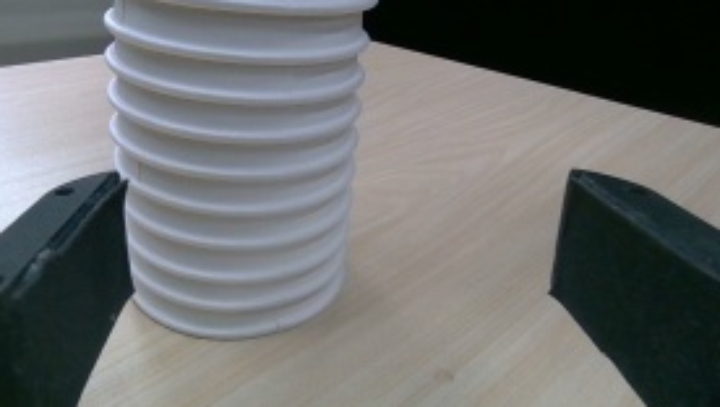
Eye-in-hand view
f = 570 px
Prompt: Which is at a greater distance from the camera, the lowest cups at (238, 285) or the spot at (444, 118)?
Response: the spot at (444, 118)

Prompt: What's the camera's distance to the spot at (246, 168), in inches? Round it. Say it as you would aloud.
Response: seven inches

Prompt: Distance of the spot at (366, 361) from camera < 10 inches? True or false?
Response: true

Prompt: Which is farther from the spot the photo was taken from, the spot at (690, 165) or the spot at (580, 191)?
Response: the spot at (690, 165)

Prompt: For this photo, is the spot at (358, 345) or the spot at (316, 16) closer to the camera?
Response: the spot at (316, 16)

